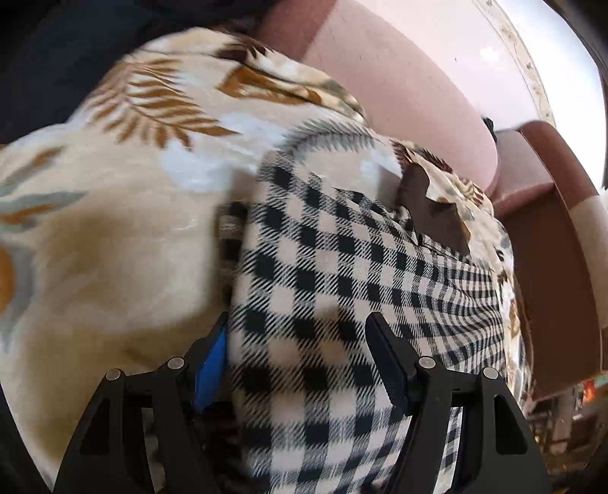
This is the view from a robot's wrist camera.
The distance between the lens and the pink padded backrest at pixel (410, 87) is 33.3 cm.
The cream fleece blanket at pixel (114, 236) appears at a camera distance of 10.1 cm.
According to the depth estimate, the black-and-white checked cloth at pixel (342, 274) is 14.3 cm from the camera.
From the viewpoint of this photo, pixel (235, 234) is 13.3 cm away.
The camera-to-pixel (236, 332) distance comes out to 9.7 cm.
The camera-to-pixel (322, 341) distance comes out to 11.5 cm.
